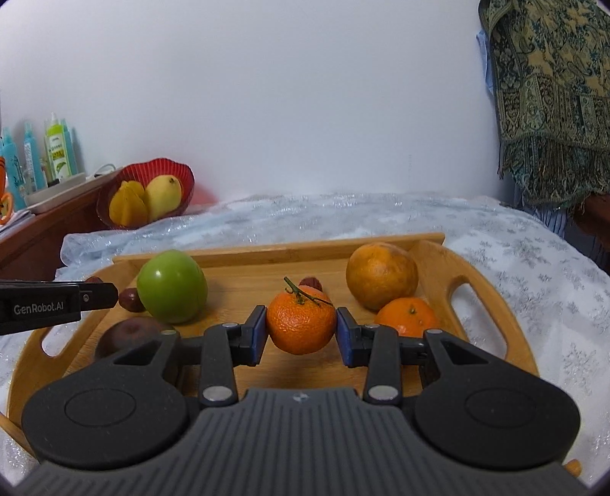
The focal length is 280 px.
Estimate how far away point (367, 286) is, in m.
0.187
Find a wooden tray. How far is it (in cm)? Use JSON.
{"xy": [244, 277], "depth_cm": 26.8}
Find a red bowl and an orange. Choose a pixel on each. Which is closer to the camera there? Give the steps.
Red bowl: pixel (145, 171), depth ≈ 57.2 cm
Orange: pixel (380, 272), depth ≈ 18.3 cm
Comparison: 18.3 < 57.2
Answer: orange
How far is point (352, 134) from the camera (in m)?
0.583
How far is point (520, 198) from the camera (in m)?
0.524
